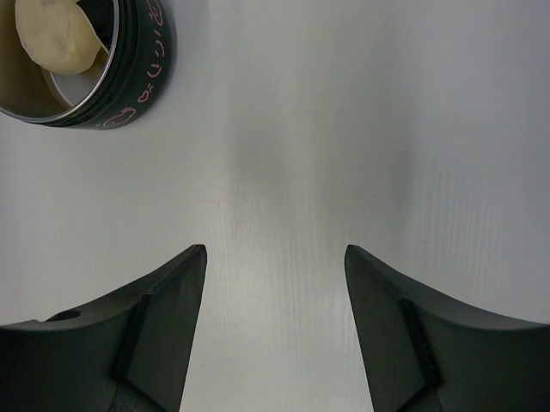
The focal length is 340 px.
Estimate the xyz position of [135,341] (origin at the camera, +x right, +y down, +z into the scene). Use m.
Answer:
(-0.033, 0.030, 0.077)

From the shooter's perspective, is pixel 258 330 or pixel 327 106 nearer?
pixel 327 106

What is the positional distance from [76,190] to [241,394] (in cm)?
21.7

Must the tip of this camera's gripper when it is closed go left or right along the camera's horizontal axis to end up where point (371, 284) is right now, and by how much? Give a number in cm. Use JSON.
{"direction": "right", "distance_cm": 3.2}

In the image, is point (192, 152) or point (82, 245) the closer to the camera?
point (192, 152)

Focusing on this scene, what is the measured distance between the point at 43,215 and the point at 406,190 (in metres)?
0.297

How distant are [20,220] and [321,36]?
29.5 cm

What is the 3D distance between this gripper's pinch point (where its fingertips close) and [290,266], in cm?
10.3

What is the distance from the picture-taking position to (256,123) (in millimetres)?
240

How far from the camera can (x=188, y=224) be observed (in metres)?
0.262

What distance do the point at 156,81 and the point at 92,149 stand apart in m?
0.083

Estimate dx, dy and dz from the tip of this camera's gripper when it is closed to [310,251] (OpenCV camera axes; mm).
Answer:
(25, 11, 95)

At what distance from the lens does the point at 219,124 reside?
0.245 m

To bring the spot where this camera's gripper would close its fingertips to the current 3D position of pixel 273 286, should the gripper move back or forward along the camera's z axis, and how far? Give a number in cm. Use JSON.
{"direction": "forward", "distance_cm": 10.5}

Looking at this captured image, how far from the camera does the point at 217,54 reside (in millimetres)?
239

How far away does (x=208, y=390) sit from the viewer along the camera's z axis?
0.915 ft

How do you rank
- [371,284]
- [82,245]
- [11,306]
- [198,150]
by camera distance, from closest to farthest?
[371,284]
[198,150]
[82,245]
[11,306]

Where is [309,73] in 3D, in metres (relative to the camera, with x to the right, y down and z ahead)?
(0.021, -0.093, 0.228)

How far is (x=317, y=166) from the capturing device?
23.5cm

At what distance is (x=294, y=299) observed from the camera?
252 millimetres

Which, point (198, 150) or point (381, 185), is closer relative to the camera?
point (381, 185)

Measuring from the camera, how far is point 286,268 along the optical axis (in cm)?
25.0

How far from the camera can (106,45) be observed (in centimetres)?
21.4

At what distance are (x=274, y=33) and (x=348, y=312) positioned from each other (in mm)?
204

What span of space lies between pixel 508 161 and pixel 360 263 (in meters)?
0.153

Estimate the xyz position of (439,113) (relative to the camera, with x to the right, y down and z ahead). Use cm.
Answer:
(10.3, -6.2, 21.5)

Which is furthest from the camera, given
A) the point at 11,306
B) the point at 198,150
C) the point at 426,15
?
the point at 11,306
